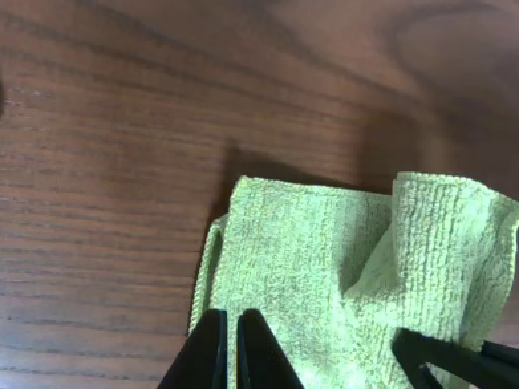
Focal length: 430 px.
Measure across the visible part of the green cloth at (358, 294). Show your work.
Real size ≈ 13.8 cm
Edges: (195, 294), (507, 294)
Apparent size = 507 - 195 = 312 px
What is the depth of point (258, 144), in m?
0.233
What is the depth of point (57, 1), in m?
0.200
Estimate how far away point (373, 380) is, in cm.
22.3
